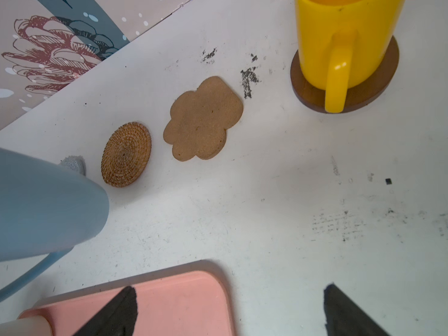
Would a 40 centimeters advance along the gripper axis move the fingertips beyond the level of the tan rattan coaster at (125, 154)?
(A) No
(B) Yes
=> B
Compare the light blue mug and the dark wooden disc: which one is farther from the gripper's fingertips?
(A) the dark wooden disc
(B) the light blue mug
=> A
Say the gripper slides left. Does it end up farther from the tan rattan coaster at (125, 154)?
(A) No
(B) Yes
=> A
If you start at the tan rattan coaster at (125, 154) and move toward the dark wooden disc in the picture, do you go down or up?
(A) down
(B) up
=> B
